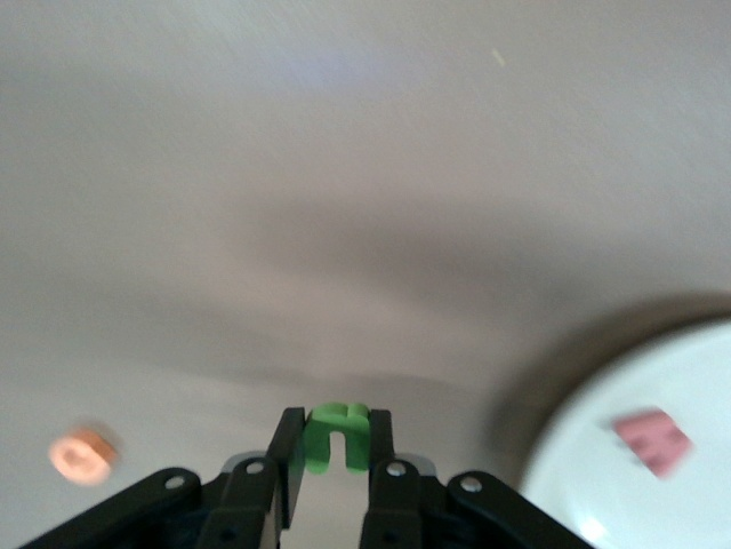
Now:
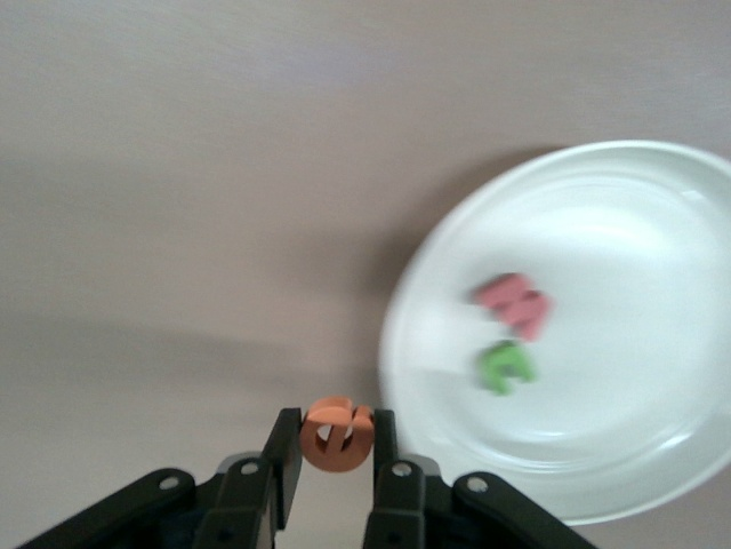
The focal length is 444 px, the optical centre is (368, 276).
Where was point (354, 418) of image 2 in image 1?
moved
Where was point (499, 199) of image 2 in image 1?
[672, 351]
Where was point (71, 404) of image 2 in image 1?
hidden
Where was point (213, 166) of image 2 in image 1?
[380, 275]
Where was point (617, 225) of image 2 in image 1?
out of view
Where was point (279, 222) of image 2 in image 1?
[435, 336]
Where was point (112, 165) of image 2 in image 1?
[276, 261]
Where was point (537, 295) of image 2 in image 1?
[679, 437]
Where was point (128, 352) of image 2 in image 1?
[253, 436]
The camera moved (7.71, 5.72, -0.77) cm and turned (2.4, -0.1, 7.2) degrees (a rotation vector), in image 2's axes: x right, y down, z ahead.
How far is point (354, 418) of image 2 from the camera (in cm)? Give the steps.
In image 1: it moved, so can't triangulate
Depth by eye: about 15.0 cm
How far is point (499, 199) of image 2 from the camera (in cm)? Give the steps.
In image 1: (672, 351)
Lens distortion: small
Corrected for the turn = (672, 351) rotated by (-2.4, 0.1, -7.2) degrees = (683, 331)
Parallax in x = 683 - 499 = 184 px
Pixels from centre = 683 - 368 = 315 px
Depth = (focal length * move right - pixels from centre * move ahead) / parallax = (444 * 7.71 - 315 * (-0.77)) / 184 = (3423.24 - (-242.55)) / 184 = 3665.79 / 184 = 19.9 cm
